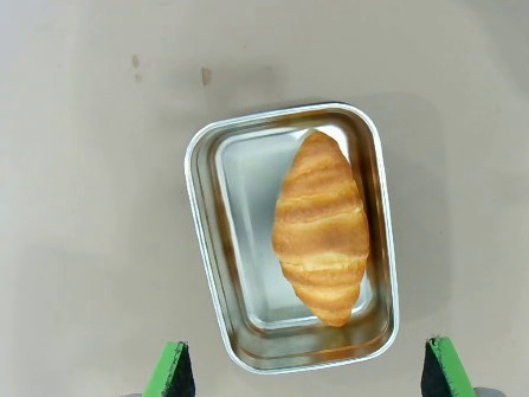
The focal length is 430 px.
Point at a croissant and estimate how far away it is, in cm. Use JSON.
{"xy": [321, 235], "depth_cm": 28.9}
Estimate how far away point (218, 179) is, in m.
0.324
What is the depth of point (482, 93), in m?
0.304
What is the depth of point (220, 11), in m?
0.292
